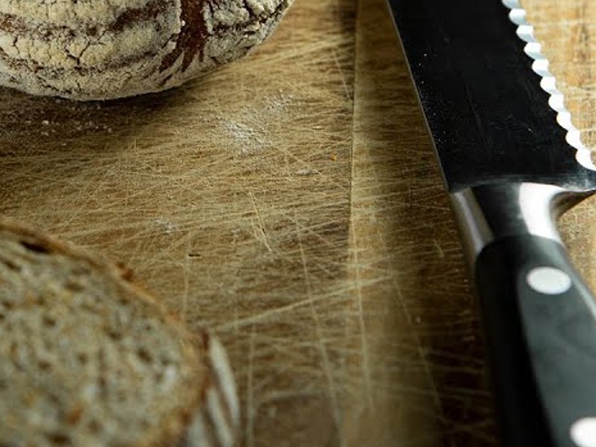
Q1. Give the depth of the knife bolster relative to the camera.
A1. The knife bolster sits about 0.430 m away.

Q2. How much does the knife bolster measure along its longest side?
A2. Somewhere around 0.027 m.

